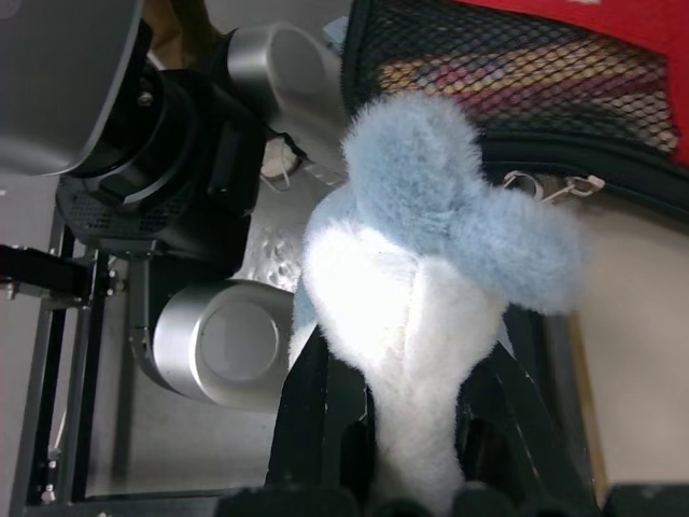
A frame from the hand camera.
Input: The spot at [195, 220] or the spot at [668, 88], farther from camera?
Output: The spot at [195, 220]
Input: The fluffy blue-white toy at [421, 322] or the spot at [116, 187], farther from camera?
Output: The spot at [116, 187]
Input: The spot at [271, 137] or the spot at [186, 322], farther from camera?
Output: The spot at [271, 137]
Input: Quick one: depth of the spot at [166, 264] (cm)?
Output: About 26.3 centimeters
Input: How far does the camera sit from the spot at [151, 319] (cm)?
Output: About 26.2 centimeters
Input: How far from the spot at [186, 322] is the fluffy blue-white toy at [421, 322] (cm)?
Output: About 22.2 centimeters
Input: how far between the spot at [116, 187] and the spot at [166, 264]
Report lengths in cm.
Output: About 5.7 centimeters
